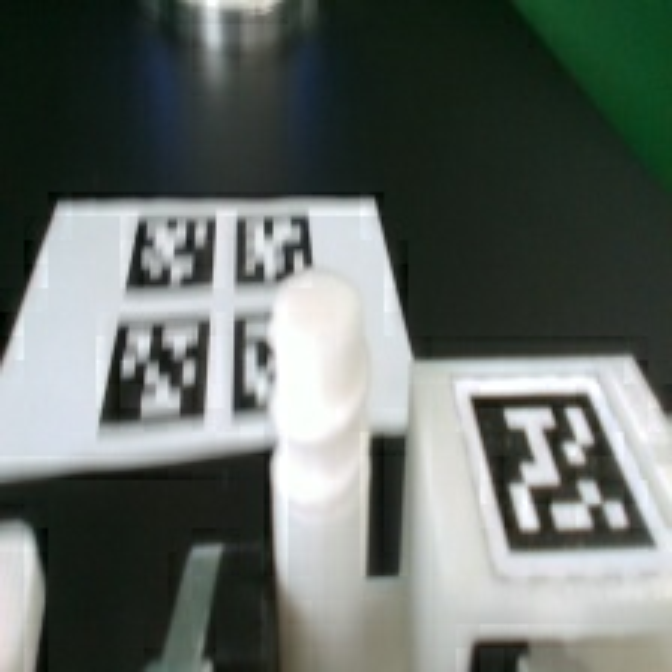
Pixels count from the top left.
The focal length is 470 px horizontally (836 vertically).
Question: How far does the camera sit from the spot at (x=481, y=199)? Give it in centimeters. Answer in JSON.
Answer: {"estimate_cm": 36}

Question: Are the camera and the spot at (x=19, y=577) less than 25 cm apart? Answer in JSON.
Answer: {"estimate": true}

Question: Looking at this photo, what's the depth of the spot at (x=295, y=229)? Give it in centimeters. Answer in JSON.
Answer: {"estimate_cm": 32}

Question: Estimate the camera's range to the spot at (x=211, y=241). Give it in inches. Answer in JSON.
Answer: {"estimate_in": 12}

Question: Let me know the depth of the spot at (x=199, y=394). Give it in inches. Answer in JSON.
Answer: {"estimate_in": 9}

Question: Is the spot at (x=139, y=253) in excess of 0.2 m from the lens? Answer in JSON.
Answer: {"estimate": true}

